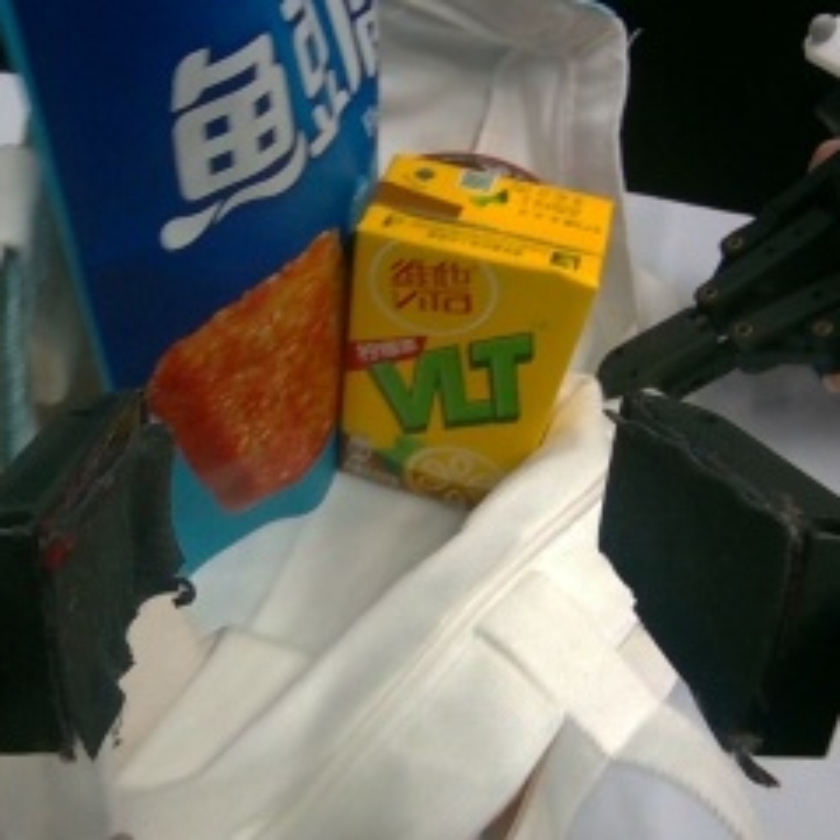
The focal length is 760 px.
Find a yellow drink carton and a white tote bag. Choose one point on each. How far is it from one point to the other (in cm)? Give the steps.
Yellow drink carton: pixel (470, 330), depth ≈ 21.1 cm
White tote bag: pixel (411, 684), depth ≈ 16.5 cm
Gap in the image plane ≈ 8.5 cm
Depth gap = 21.1 − 16.5 = 4.6 cm
Straight-line distance = √(gap in the image plane² + depth gap²) = √(8.5² + 4.6²) = 9.7 cm
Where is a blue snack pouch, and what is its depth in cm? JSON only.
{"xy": [166, 173], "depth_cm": 14.9}
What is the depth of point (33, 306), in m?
0.142
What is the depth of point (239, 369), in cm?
19.6
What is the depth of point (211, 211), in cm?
16.3
